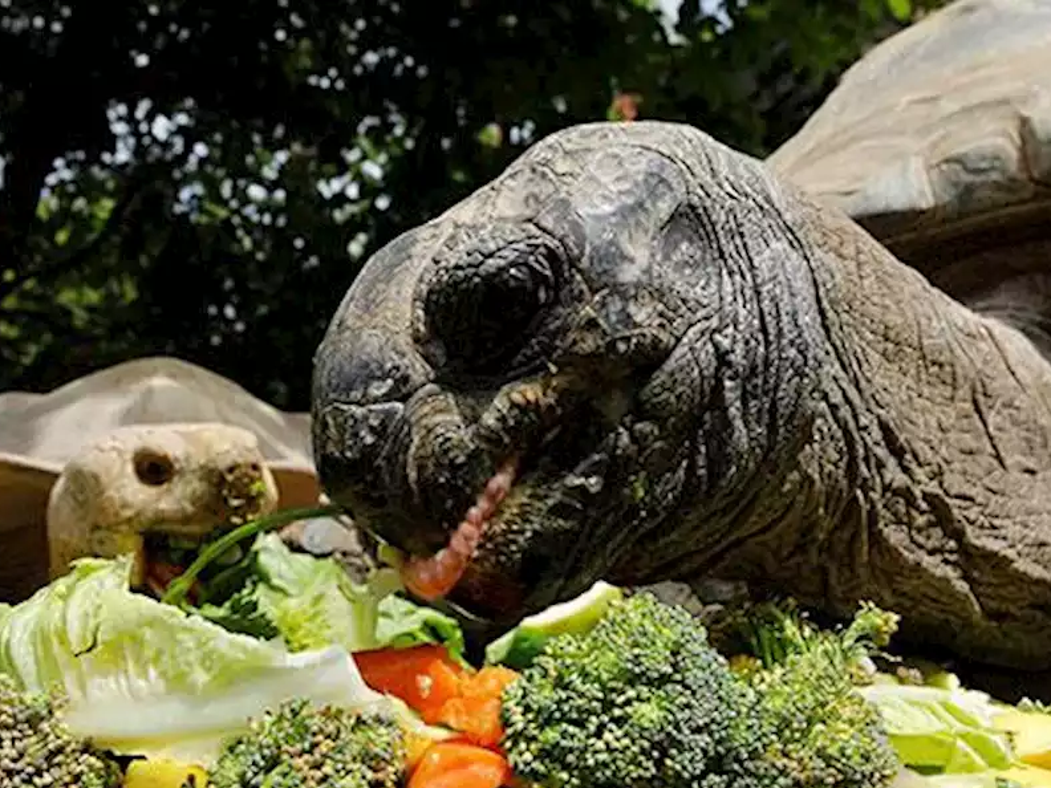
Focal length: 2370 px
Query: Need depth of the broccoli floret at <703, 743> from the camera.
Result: 625 mm
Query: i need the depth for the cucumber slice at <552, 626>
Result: 825 mm
